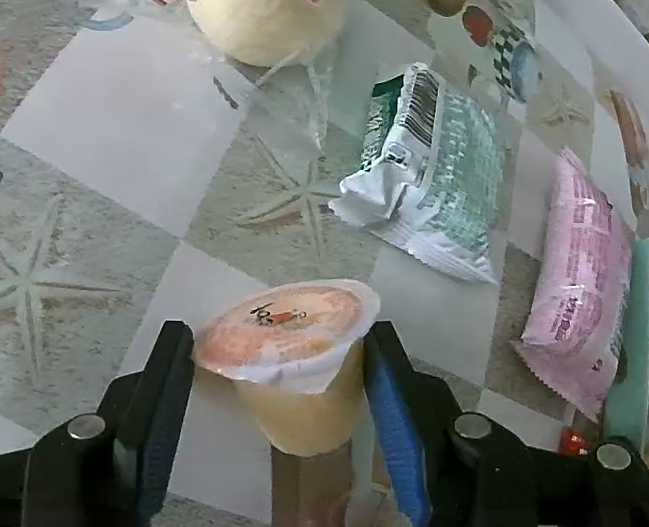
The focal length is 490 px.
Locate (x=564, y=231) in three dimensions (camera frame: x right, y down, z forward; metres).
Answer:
(0.105, -0.011, 0.197)

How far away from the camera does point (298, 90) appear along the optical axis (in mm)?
166

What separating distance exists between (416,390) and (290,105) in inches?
4.26

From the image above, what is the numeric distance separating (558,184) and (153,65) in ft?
0.592

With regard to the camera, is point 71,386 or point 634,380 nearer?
point 71,386

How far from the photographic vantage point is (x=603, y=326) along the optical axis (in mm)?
175

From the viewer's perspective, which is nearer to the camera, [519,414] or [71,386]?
[71,386]

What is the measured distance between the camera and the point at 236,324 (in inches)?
4.90

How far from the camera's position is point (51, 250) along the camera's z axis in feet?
0.378

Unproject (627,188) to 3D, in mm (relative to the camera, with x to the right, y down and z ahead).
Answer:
(199, -43, 275)

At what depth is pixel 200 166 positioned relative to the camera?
0.463ft

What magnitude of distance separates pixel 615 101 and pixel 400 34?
7.81 inches

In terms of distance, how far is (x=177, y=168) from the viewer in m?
0.138

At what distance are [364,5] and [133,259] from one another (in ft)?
0.476

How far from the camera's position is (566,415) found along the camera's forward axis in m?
0.203

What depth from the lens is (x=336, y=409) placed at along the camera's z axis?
0.367ft

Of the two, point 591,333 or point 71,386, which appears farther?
point 591,333

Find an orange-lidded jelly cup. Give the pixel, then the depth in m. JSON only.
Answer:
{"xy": [284, 324], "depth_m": 0.117}
